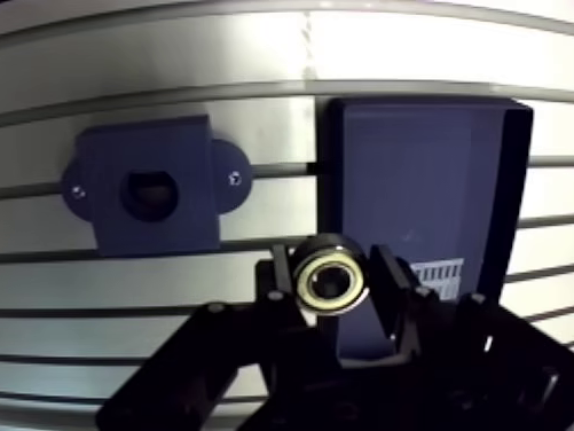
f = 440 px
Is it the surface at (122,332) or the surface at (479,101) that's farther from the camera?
the surface at (122,332)
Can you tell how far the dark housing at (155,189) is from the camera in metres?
0.252 m
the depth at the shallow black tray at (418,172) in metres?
0.271 m
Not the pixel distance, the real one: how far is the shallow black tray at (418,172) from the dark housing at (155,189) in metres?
0.163 m
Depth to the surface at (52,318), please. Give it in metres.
0.296 m
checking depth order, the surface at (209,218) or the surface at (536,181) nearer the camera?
the surface at (209,218)
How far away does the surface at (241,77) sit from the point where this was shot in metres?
0.240 m
